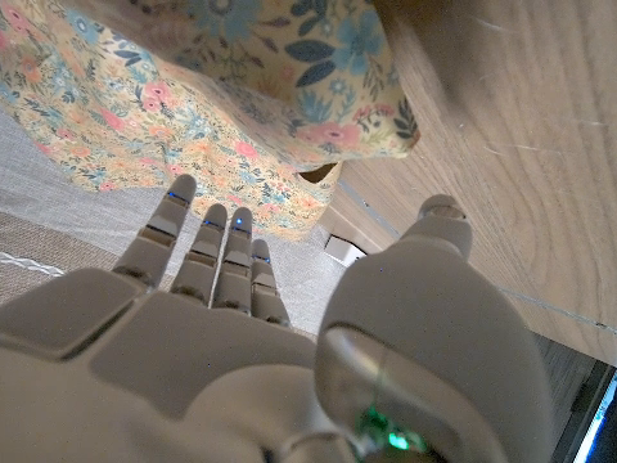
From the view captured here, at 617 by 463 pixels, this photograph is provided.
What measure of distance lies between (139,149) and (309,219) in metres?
0.199

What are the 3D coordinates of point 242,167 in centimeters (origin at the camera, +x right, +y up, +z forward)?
(-6.7, 5.9, 28.2)

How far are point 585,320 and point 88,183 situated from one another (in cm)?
62.5

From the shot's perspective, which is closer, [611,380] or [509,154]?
[509,154]

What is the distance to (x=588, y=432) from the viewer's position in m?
1.245

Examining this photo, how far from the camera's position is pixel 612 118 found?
11.8 cm

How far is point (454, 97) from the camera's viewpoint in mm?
142

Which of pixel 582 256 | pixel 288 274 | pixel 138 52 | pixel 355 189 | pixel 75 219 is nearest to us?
pixel 138 52

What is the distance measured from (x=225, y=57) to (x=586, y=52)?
112 millimetres

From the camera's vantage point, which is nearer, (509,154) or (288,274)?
(509,154)

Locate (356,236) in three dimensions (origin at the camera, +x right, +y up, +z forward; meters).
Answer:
(0.089, -0.009, 0.565)

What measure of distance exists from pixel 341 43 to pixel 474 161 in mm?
128

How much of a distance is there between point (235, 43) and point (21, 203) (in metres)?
0.467

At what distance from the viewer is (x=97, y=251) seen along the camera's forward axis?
41.4cm

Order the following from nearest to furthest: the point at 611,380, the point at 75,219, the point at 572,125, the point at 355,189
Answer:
1. the point at 572,125
2. the point at 355,189
3. the point at 75,219
4. the point at 611,380

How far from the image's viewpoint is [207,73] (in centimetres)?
8.5

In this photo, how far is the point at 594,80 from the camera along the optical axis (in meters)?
0.108

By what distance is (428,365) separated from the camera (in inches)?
1.86

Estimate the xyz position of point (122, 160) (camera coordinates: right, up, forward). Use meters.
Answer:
(-0.236, 0.083, 0.341)

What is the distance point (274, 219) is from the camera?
0.377 meters

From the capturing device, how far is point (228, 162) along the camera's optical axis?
0.280 m

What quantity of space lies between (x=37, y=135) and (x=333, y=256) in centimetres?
57.0

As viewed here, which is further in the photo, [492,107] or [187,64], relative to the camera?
[492,107]
